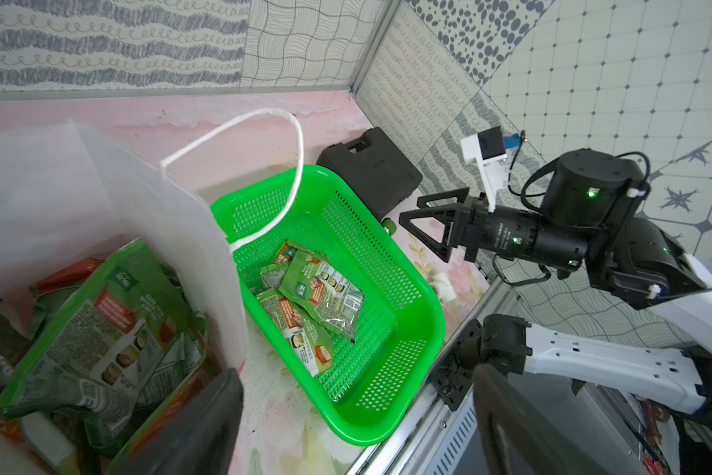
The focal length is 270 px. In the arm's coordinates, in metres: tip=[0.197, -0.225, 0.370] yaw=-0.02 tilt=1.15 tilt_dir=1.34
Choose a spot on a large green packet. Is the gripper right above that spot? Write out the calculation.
Large green packet: pixel (94, 358)
Spot straight below the gripper: (247, 425)
Offset right in the picture ≈ -0.154 m
Offset up in the picture ≈ 0.041 m
Picture right, in the arm's axes = (cos(yaw), sin(yaw)) = (cos(-0.02), sin(-0.02)) = (1.000, -0.020)
Picture up, in the arm's axes = (-sin(yaw), cos(yaw)) = (0.020, 1.000)
Move = offset right * picture right + offset up * picture up = -0.154 * (1.000, -0.020) + 0.041 * (0.020, 1.000) = (-0.153, 0.044) m
Goal = tip + move = (0.197, -0.225) + (-0.153, 0.044) = (0.044, -0.181) m
Distance to move = sqrt((-0.153)^2 + 0.044^2) = 0.159 m
Lined up (within 0.02 m)? 0.159 >= 0.02, so no
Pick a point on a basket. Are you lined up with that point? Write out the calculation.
Basket: pixel (361, 394)
Spot straight below the gripper: (247, 425)
Offset right in the picture ≈ 0.162 m
Offset up in the picture ≈ 0.040 m
Picture right, in the arm's axes = (cos(yaw), sin(yaw)) = (cos(-0.02), sin(-0.02)) = (1.000, -0.020)
Picture up, in the arm's axes = (-sin(yaw), cos(yaw)) = (0.020, 1.000)
Move = offset right * picture right + offset up * picture up = 0.162 * (1.000, -0.020) + 0.040 * (0.020, 1.000) = (0.163, 0.037) m
Goal = tip + move = (0.197, -0.225) + (0.163, 0.037) = (0.360, -0.188) m
Distance to move = sqrt(0.163^2 + 0.037^2) = 0.167 m
Lined up (within 0.02 m)? 0.167 >= 0.02, so no
